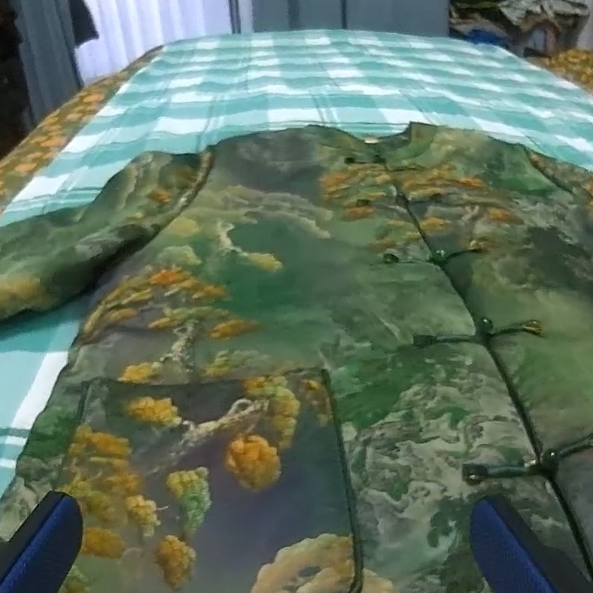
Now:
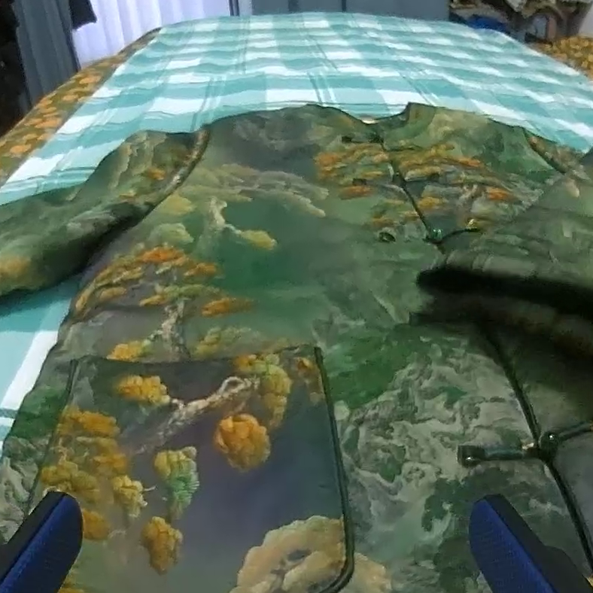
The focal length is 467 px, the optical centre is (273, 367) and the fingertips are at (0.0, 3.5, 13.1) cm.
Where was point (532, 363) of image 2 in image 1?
[533, 381]
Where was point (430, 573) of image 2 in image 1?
[436, 588]
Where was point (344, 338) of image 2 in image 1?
[350, 360]
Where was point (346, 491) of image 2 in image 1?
[354, 510]
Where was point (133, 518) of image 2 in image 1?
[147, 537]
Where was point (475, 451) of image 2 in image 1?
[478, 469]
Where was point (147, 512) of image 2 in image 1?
[161, 530]
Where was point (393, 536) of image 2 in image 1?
[400, 553]
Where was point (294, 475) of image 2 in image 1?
[304, 494]
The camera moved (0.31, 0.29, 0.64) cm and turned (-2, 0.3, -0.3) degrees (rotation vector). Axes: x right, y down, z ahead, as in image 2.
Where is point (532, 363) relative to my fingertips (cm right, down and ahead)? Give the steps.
Match in image 1: (533, 381)
Lens distortion: too large to triangulate
Depth by eye ≈ 22.4 cm
Right of the camera ≈ 14.0 cm
Down from the camera ≈ -0.2 cm
Offset = (right, down, depth) − fingertips = (14.0, -0.2, 22.4) − (0.0, 3.5, 13.1) = (14.0, -3.7, 9.3) cm
Is that point where the fingertips would close? no
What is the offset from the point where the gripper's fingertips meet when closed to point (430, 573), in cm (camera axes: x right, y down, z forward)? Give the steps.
Match in image 1: (436, 588)
Lens distortion: too large to triangulate
Depth by eye ≈ 15.7 cm
Right of the camera ≈ 6.0 cm
Down from the camera ≈ 7.8 cm
Offset = (right, down, depth) − fingertips = (6.0, 7.8, 15.7) − (0.0, 3.5, 13.1) = (6.0, 4.3, 2.6) cm
Is that point where the fingertips would close? no
